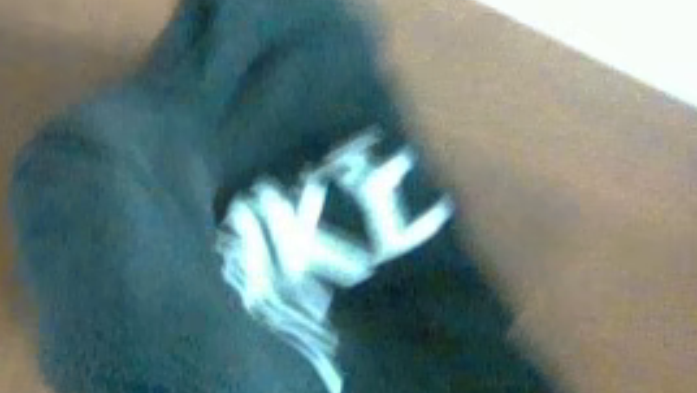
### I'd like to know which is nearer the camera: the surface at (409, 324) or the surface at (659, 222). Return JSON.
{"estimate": "surface at (409, 324)"}

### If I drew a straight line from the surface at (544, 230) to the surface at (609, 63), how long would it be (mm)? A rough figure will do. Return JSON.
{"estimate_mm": 180}

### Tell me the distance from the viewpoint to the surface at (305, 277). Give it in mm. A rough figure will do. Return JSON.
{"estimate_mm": 486}

